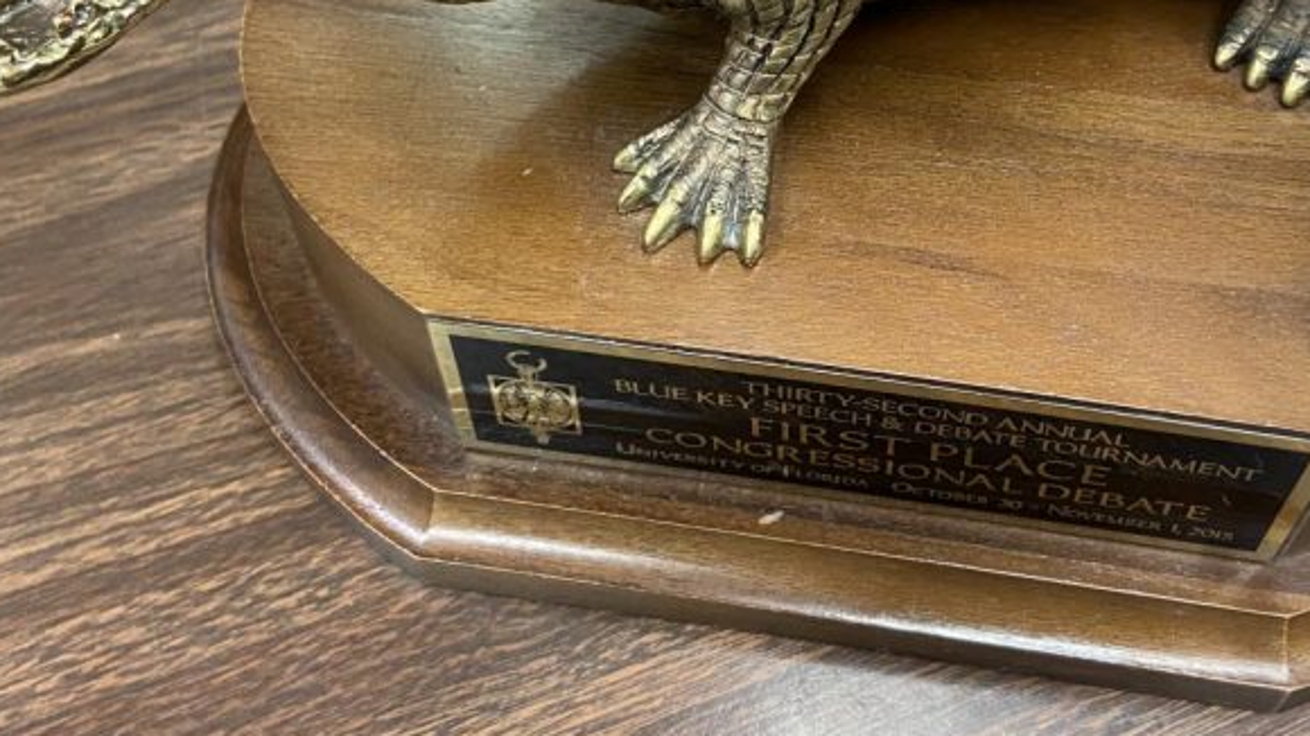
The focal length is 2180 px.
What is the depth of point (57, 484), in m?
0.47
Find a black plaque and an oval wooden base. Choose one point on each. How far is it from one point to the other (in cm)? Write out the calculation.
Black plaque: pixel (879, 434), depth: about 41.9 cm
Oval wooden base: pixel (863, 547), depth: about 43.5 cm
Difference in the image plane: about 2.5 cm
Depth difference = 43.5 - 41.9 = 1.6 cm
Total distance = sqrt(difference in the image plane^2 + depth difference^2) = sqrt(2.5^2 + 1.6^2) = 3.0 cm
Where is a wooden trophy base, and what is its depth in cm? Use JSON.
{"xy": [911, 323], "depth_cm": 40.8}
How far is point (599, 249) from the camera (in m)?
0.42
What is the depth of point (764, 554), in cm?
44.0
